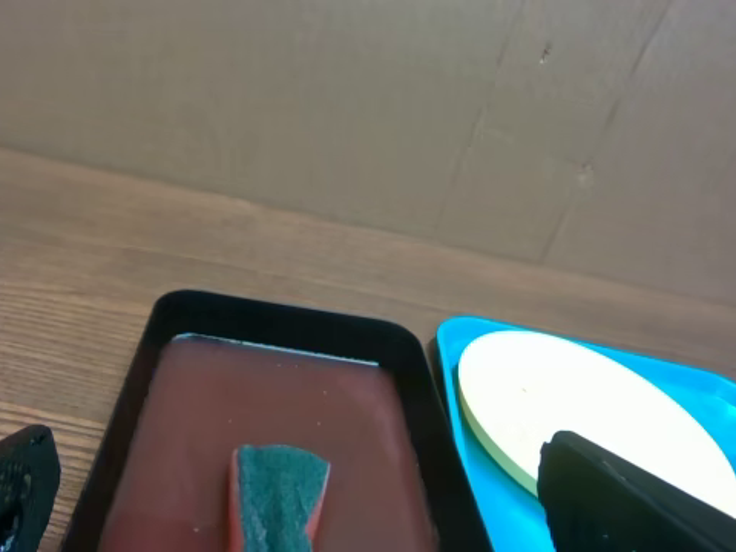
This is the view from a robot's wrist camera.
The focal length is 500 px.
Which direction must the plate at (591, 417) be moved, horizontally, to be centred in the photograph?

Left

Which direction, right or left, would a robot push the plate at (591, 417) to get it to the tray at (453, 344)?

Left

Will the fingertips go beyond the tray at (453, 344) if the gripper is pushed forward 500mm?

Yes

